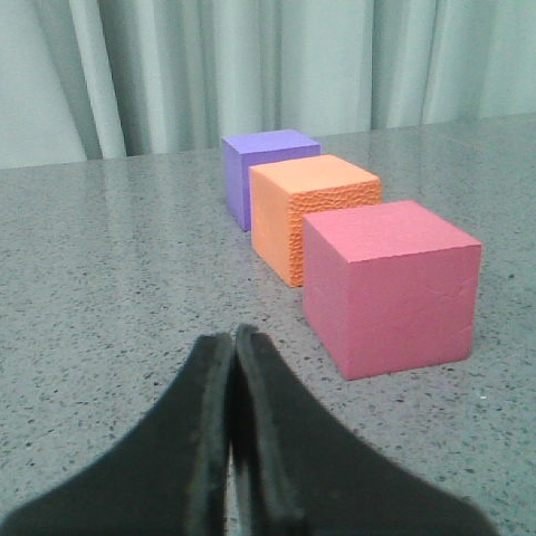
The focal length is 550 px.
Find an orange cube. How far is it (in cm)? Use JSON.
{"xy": [290, 189], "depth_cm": 31.2}
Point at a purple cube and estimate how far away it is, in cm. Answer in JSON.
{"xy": [264, 147], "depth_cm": 40.3}
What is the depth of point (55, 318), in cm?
31.3
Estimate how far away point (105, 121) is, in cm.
61.1
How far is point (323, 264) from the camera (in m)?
0.256
